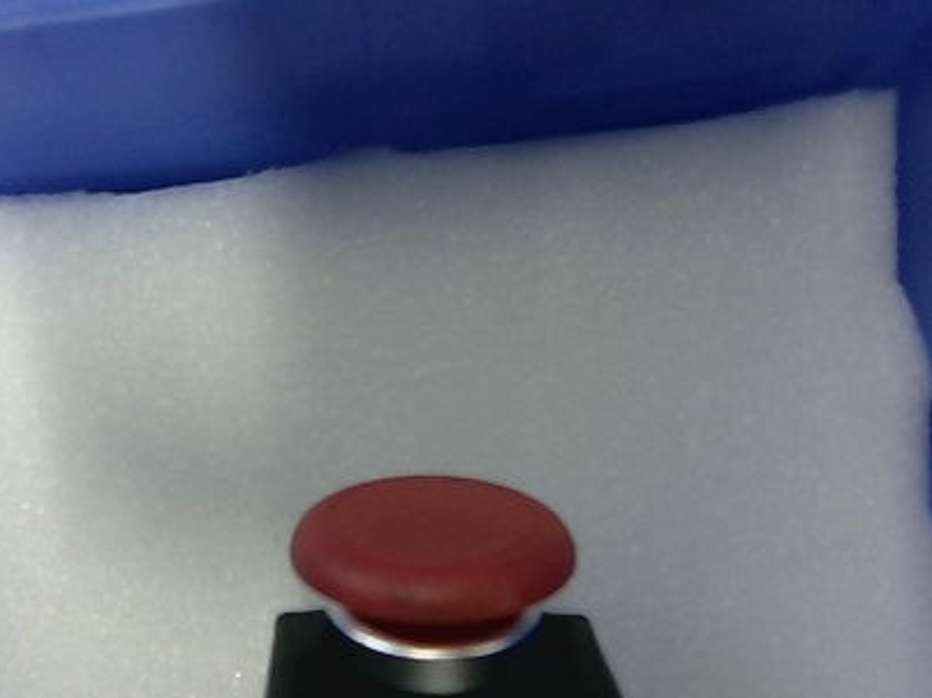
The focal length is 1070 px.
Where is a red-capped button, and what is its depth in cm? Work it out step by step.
Pixel: (428, 555)
Opposite edges: (292, 560), (574, 560)
Apparent size = 574 - 292 = 282 px
Actual size ≈ 3.6 cm
Distance from the camera = focal length · actual size / apparent size = 1070 · 3.6 / 282 = 13.7 cm
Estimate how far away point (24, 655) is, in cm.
18.5
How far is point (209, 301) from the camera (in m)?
0.186
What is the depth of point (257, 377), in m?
0.187
